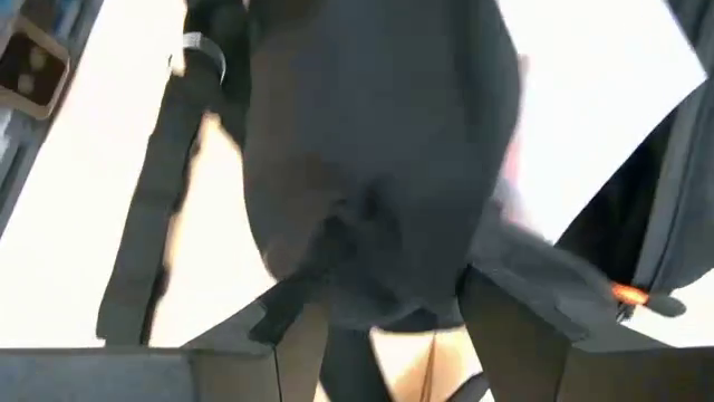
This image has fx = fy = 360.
Question: lateral delta fingertips to the black strap at (137, 279)
(in cm) Round it.
Answer: 16 cm to the left

Question: How much approach distance remains between the fingertips and the black strap at (137, 279) in cm? Round it.
Answer: about 11 cm

Question: On the wrist camera, does the arm need to shift up or down to be pointed dead at the black strap at (137, 279)?
Answer: down

